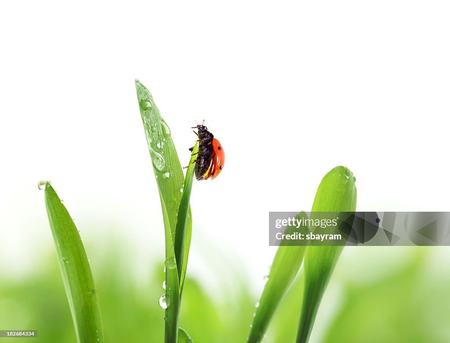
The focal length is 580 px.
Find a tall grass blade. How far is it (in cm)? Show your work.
Pixel: (184, 219)
Edge pixels: (180, 294), (197, 142)
Size in pixels = sqrt((197 - 180)^2 + (294 - 142)^2) = 153 px
True size ≈ 2.0 cm
Depth = focal length * true size / size in pixels = 580 * 2.0 / 153 = 7.6 cm
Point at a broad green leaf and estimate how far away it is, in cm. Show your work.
Pixel: (163, 157)
Edge pixels: (136, 80), (185, 248)
Size in pixels = sqrt((185 - 136)^2 + (248 - 80)^2) = 175 px
True size ≈ 2.3 cm
Depth = focal length * true size / size in pixels = 580 * 2.3 / 175 = 7.6 cm
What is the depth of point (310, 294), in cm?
8.4
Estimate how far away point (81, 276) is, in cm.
7.8
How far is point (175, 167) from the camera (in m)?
0.078
